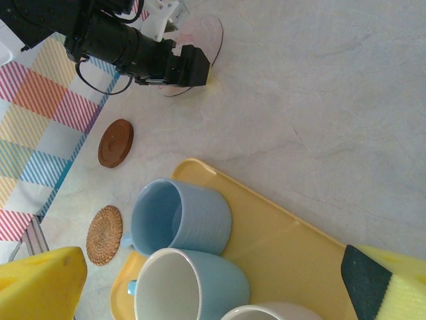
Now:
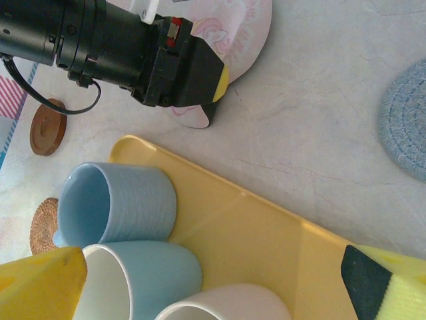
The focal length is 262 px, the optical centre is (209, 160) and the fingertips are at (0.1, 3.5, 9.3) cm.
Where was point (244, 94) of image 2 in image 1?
[303, 134]
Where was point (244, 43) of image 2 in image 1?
[306, 89]
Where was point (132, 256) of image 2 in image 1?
[201, 263]
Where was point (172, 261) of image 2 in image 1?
[229, 273]
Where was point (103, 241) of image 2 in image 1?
[172, 247]
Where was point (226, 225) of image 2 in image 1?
[278, 248]
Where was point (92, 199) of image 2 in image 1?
[156, 210]
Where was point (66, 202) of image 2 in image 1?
[138, 210]
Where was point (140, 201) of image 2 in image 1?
[204, 216]
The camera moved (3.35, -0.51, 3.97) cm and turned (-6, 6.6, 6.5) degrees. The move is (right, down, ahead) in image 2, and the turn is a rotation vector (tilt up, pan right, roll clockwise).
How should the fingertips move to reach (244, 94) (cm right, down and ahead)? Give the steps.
Match in image 1: (303, 134)
Lens distortion: small
Corrected for the turn = (303, 134) rotated by (6, -6.6, -6.5) degrees = (267, 99)
Disparity in x = 267 - 244 = 23 px
Pixels from centre = 267 - 209 = 58 px
Depth = (focal length * move right - pixels from centre * move ahead) / disparity = (262 * 3.35 - 58 * 3.97) / 23 = (877.7 - 230.26) / 23 = 647.44 / 23 = 28.1 cm
Right of the camera = (x - centre x) * depth / focal length = (244 - 209) * 28.1 / 262 = 3.8 cm
Down from the camera = (y - centre y) * depth / focal length = (94 - 160) * 28.1 / 262 = -7.1 cm
From the fingertips = (right, down, depth) - fingertips = (3.8, -7.1, 28.1) - (0.1, 3.5, 9.3) = (3.7, -10.6, 18.8) cm
Between the fingers? no
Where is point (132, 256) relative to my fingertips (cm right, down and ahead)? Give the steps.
Match in image 1: (201, 263)
Lens distortion: small
Corrected for the turn = (201, 263) rotated by (6, -6.6, -6.5) degrees = (181, 235)
Disparity in x = 181 - 132 = 49 px
Pixels from centre = 181 - 209 = -28 px
Depth = (focal length * move right - pixels from centre * move ahead) / disparity = (262 * 3.35 - (-28) * 3.97) / 49 = (877.7 - (-111.16)) / 49 = 988.86 / 49 = 20.2 cm
Right of the camera = (x - centre x) * depth / focal length = (132 - 209) * 20.2 / 262 = -5.9 cm
Down from the camera = (y - centre y) * depth / focal length = (256 - 160) * 20.2 / 262 = 7.4 cm
From the fingertips = (right, down, depth) - fingertips = (-5.9, 7.4, 20.2) - (0.1, 3.5, 9.3) = (-6.0, 3.9, 10.9) cm
Between the fingers? no
